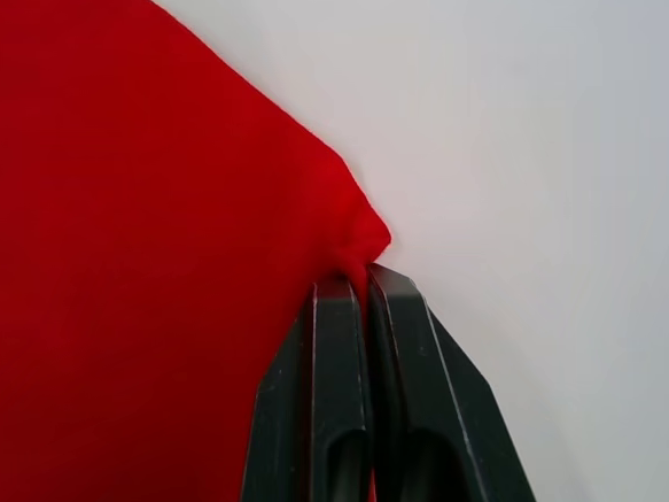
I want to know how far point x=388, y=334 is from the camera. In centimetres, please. 6.7 cm
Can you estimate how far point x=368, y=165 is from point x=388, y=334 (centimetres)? 5.3 cm
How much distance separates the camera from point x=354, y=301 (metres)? 0.073 m
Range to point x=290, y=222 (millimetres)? 99 mm
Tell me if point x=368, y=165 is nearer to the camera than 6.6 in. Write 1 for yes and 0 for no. 1
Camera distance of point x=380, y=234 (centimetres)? 10.2 cm
